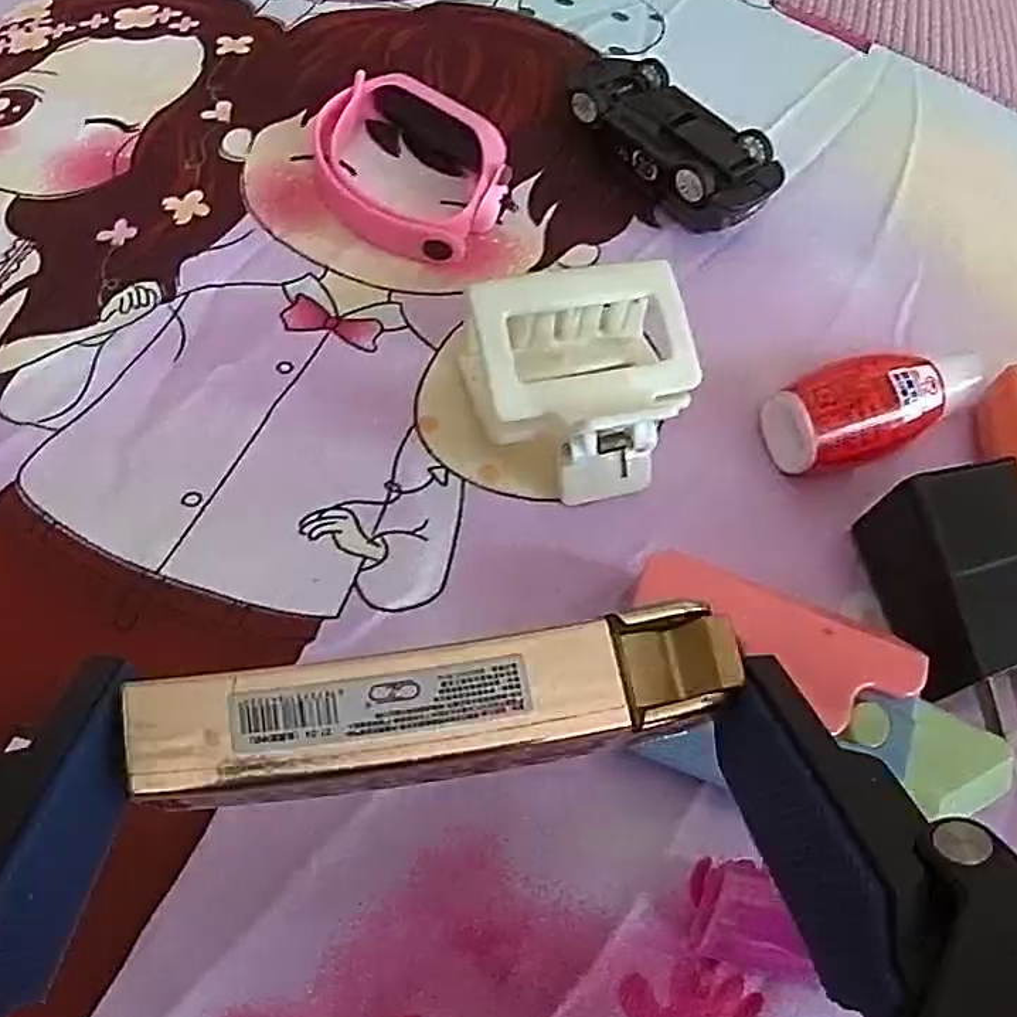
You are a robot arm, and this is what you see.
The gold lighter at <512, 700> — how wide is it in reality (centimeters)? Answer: The physical width of the gold lighter at <512, 700> comes out to 1.6 centimetres.
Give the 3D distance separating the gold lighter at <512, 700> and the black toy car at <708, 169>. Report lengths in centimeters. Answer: The 3D distance between the gold lighter at <512, 700> and the black toy car at <708, 169> comes to 18.1 centimetres.
